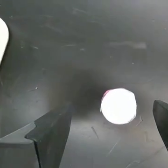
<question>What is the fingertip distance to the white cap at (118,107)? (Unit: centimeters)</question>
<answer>Looks like 0.5 cm.</answer>
